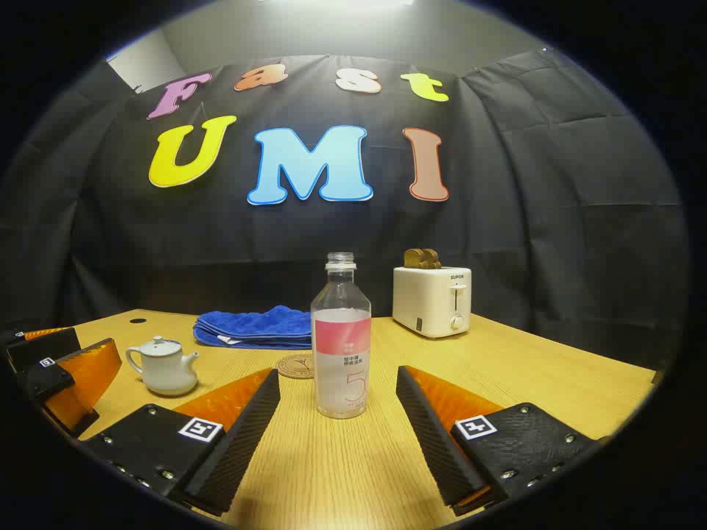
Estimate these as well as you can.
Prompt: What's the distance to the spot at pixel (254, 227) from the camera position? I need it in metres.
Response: Judging by eye, the spot at pixel (254, 227) is 0.595 meters from the camera.

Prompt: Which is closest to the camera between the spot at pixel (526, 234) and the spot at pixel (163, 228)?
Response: When the spot at pixel (526, 234) and the spot at pixel (163, 228) are compared by distance to the camera, the closer is the spot at pixel (163, 228).

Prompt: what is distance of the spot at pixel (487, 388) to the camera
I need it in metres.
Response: The camera is separated from the spot at pixel (487, 388) by 0.240 meters.

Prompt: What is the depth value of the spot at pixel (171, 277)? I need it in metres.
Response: The spot at pixel (171, 277) sits 0.569 meters from the camera.

